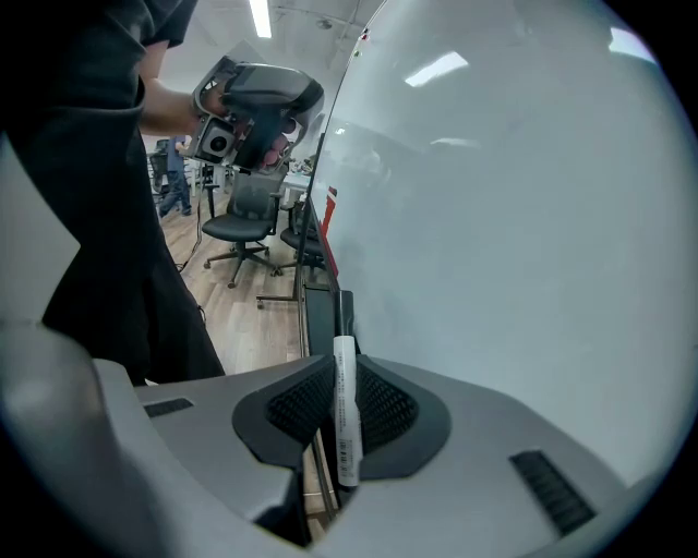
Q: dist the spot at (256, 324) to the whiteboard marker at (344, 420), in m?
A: 1.147 m
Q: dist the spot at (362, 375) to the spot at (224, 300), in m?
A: 1.373 m
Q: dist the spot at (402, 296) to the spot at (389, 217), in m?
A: 0.078 m
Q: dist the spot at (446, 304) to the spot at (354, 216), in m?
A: 0.181 m
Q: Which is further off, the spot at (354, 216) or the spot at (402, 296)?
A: the spot at (354, 216)
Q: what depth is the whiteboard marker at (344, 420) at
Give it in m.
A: 0.091 m
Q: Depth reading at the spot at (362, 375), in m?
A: 0.096 m
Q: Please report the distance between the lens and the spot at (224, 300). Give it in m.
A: 1.064 m
